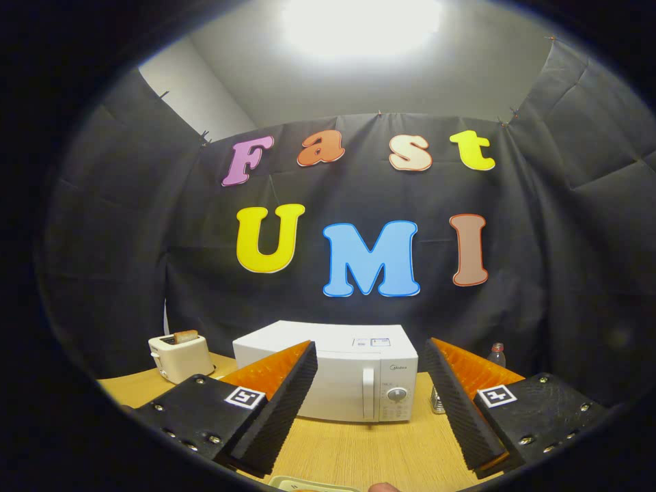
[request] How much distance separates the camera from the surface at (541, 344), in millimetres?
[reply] Around 451 mm
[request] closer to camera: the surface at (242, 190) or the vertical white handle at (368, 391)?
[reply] The vertical white handle at (368, 391)
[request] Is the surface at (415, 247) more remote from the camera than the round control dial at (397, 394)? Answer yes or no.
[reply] Yes
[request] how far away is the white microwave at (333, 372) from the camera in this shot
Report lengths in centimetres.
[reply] Around 36.4 cm
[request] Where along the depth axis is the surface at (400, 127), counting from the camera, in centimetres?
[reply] Around 84.8 cm
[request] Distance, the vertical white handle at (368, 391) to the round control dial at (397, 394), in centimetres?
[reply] Around 5.8 cm
